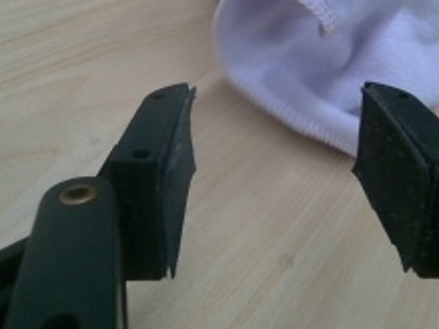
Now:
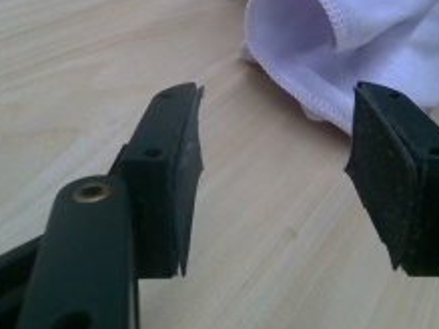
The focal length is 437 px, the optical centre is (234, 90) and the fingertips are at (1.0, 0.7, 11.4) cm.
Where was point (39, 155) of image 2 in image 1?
[15, 179]
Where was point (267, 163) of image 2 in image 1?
[261, 182]
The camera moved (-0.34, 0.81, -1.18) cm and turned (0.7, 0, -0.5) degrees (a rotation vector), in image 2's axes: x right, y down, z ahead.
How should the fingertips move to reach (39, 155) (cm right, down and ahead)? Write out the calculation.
In image 1: (15, 179)
Lens distortion: small
With the camera's turn undone = (15, 179) rotated by (-0.7, 0, 0.5) degrees = (14, 183)
Disparity in y = 183 - 155 = 28 px
Pixels from centre = 183 - 90 = 93 px
Depth = (focal length · move down - pixels from centre · move ahead) / disparity = (437 · 0.81 - 93 · (-1.18)) / 28 = (353.97 - (-109.74)) / 28 = 463.71 / 28 = 16.6 cm
Right of the camera = (x - centre x) · depth / focal length = (39 - 234) · 16.6 / 437 = -7.4 cm
Down from the camera = (y - centre y) · depth / focal length = (155 - 90) · 16.6 / 437 = 2.5 cm
From the fingertips = (right, down, depth) - fingertips = (-7.4, 2.5, 16.6) - (1.0, 0.7, 11.4) = (-8.4, 1.8, 5.2) cm
Between the fingers? no
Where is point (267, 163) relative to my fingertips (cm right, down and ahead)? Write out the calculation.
In image 1: (261, 182)
Lens distortion: small
With the camera's turn undone = (261, 182) rotated by (-0.7, 0, 0.5) degrees = (260, 188)
Disparity in y = 188 - 163 = 25 px
Pixels from centre = 188 - 90 = 98 px
Depth = (focal length · move down - pixels from centre · move ahead) / disparity = (437 · 0.81 - 98 · (-1.18)) / 25 = (353.97 - (-115.64)) / 25 = 469.61 / 25 = 18.8 cm
Right of the camera = (x - centre x) · depth / focal length = (267 - 234) · 18.8 / 437 = 1.4 cm
Down from the camera = (y - centre y) · depth / focal length = (163 - 90) · 18.8 / 437 = 3.1 cm
From the fingertips = (right, down, depth) - fingertips = (1.4, 3.1, 18.8) - (1.0, 0.7, 11.4) = (0.4, 2.4, 7.4) cm
Between the fingers? no
